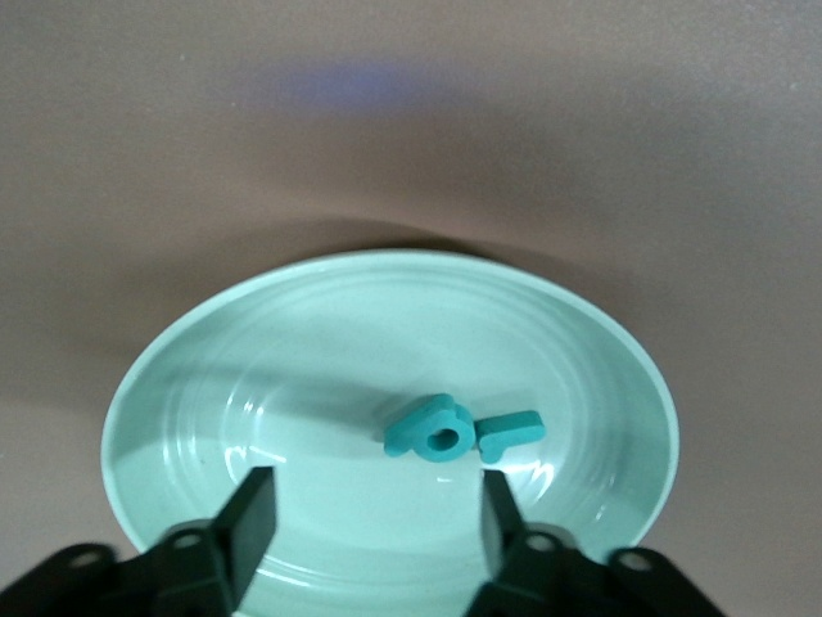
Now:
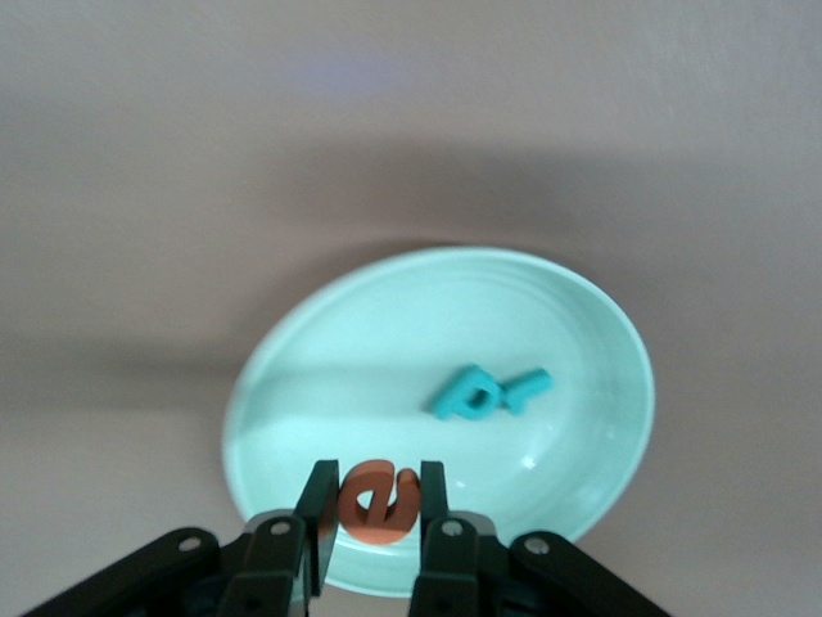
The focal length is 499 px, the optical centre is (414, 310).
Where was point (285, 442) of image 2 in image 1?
[185, 454]
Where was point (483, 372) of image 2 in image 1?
[454, 405]
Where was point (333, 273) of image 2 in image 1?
[261, 246]
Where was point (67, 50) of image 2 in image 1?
out of view
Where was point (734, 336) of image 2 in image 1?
[795, 404]
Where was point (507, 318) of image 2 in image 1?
[496, 341]
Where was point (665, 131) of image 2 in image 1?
[772, 110]
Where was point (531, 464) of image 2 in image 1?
hidden
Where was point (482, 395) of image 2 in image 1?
[449, 435]
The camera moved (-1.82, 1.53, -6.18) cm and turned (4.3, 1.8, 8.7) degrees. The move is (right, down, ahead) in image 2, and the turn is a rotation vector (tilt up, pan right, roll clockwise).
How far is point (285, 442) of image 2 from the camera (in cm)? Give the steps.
In image 1: (185, 454)
Lens distortion: small
Without the rotation = (185, 454) rotated by (-4.3, -1.8, -8.7) degrees = (188, 534)
Parallax in x = 188 − 285 = -97 px
Pixels from centre = 188 − 414 = -226 px
Depth = (focal length × move right − pixels from centre × move ahead) ÷ parallax = (499 × (-1.82) − (-226) × (-6.18)) ÷ (-97) = (-908.18 − 1396.68) ÷ (-97) = -2304.86 ÷ (-97) = 23.8 cm
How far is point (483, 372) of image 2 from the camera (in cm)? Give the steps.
In image 1: (454, 405)
Lens distortion: small
Without the rotation = (454, 405) rotated by (-4.3, -1.8, -8.7) degrees = (456, 438)
Parallax in y = 438 − 372 = 66 px
Pixels from centre = 438 − 310 = 128 px
Depth = (focal length × move down − pixels from centre × move ahead) ÷ parallax = (499 × 1.53 − 128 × (-6.18)) ÷ 66 = (763.47 − (-791.04)) ÷ 66 = 1554.51 ÷ 66 = 23.6 cm
